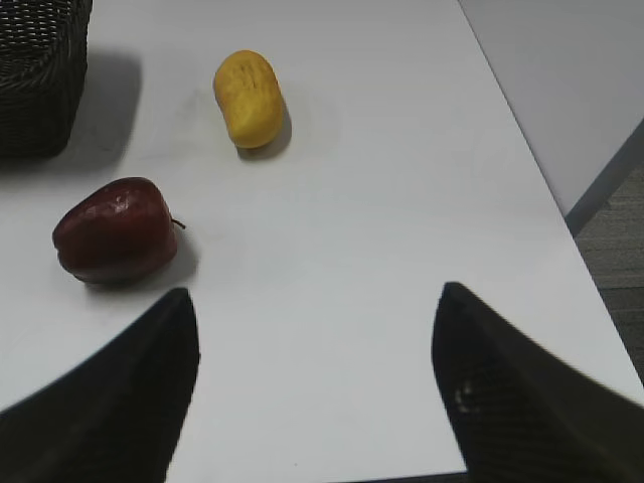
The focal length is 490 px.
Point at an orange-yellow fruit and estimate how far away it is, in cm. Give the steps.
Position in the image: (249, 98)
Opposite edges: (221, 108), (279, 87)
Size in the image = sqrt((279 - 221)**2 + (108 - 87)**2) = 62 px
True size ~ 5.9 cm
Distance = focal length * true size / size in the image = 490 * 5.9 / 62 = 46.6 cm
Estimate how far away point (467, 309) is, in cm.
10.5
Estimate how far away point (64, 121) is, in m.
0.46
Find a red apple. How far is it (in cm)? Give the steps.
Position in the image: (116, 229)
Opposite edges: (66, 269), (166, 206)
Size in the image = sqrt((166 - 66)**2 + (269 - 206)**2) = 118 px
True size ~ 8.3 cm
Distance = focal length * true size / size in the image = 490 * 8.3 / 118 = 34.5 cm
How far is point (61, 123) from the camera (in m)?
0.46
